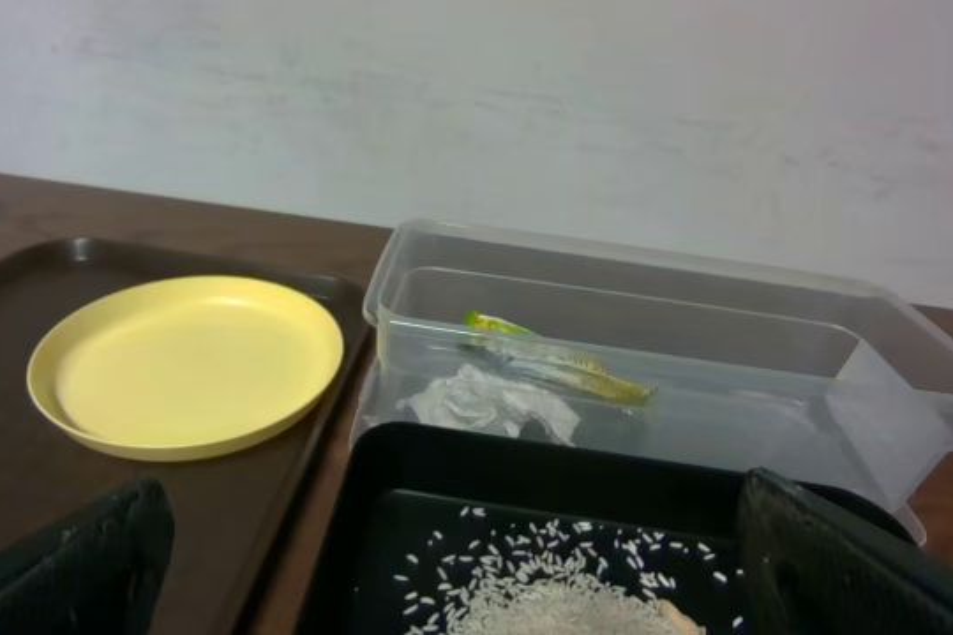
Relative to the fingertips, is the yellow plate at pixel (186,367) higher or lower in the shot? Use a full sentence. In the shot, the yellow plate at pixel (186,367) appears higher than the fingertips.
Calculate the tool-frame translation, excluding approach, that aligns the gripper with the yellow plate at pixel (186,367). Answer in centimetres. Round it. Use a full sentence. To center the yellow plate at pixel (186,367) on the tool axis, the gripper moves 17cm to the left and 12cm down.
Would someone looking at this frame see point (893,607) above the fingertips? No.
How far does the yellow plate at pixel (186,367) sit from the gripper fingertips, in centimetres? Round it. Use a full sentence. The distance separating the yellow plate at pixel (186,367) from the fingertips is 33cm.
